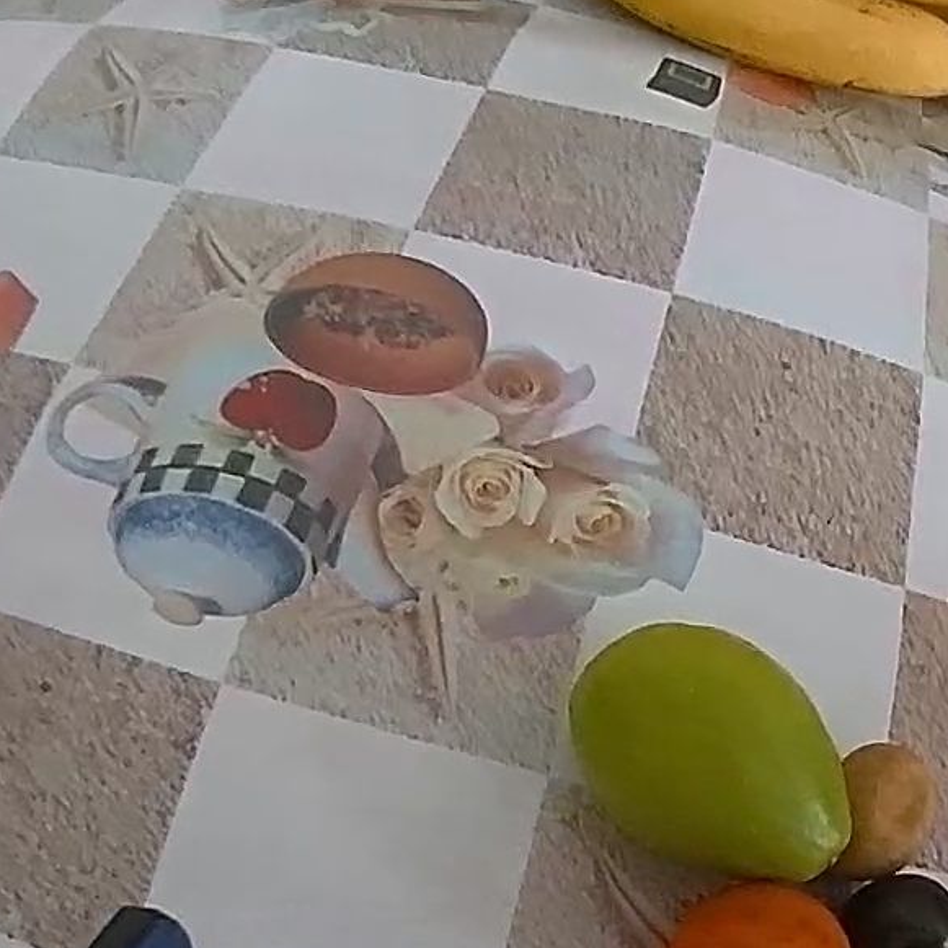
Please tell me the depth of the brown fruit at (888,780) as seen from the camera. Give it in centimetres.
It's about 17.6 centimetres away.

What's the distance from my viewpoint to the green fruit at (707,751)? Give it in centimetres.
Looks like 16.2 centimetres.

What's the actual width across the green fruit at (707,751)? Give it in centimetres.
I'd estimate 3.8 centimetres.

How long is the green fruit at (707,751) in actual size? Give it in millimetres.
It measures roughly 53 millimetres.

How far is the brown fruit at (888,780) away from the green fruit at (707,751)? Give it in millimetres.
My estimate is 38 millimetres.

